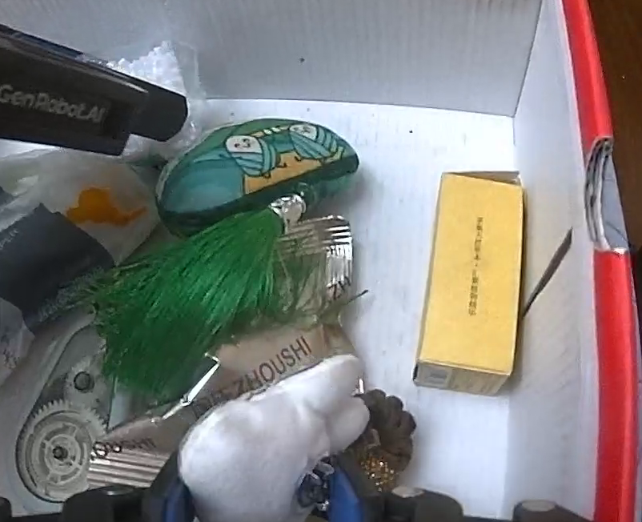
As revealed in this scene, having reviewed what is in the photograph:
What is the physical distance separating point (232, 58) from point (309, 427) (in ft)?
0.55

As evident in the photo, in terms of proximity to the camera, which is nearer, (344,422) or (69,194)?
(344,422)

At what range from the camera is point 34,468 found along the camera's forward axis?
186 mm

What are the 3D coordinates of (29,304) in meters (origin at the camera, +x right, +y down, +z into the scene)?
(-0.110, 0.014, 0.207)

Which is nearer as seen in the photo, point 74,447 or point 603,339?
point 603,339

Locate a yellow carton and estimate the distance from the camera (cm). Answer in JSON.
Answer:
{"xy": [471, 280], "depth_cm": 18.9}

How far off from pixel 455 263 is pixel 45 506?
0.549 feet

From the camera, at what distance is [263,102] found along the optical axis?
25.7cm

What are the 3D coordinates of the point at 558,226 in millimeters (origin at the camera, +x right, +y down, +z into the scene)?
(66, -11, 157)

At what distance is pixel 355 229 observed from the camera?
0.752 ft

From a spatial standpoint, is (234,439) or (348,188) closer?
(234,439)

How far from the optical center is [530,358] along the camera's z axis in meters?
0.17

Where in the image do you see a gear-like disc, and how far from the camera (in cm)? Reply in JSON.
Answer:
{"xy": [59, 440], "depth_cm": 19.0}

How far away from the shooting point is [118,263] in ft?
0.73

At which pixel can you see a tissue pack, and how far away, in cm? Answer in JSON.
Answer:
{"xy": [14, 269], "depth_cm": 19.8}

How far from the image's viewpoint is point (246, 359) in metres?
0.17

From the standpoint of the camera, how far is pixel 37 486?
183 millimetres

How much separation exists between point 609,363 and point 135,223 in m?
0.17

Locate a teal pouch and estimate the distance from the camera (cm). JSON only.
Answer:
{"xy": [254, 165], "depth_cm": 19.1}

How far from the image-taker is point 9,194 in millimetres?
194

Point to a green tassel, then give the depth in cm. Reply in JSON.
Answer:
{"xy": [191, 293], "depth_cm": 17.5}

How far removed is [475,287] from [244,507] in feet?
0.35

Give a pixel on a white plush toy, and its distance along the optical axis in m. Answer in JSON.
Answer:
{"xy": [270, 453], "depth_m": 0.118}
